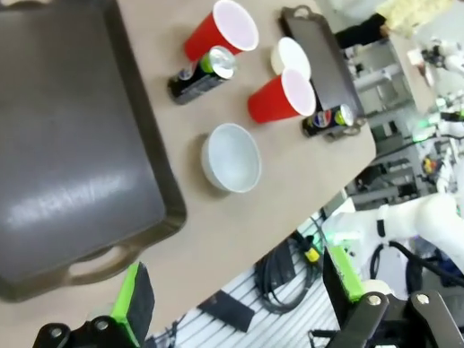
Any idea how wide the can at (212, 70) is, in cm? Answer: Around 4.7 cm, I'd say.
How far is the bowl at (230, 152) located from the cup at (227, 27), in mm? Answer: Best guess: 207 mm.
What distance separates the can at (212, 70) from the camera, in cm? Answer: It's roughly 44.4 cm from the lens.
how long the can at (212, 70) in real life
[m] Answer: It measures roughly 0.118 m.
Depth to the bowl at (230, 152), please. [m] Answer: Its depth is about 0.540 m.
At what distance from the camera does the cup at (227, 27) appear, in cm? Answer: The cup at (227, 27) sits about 50.9 cm away.
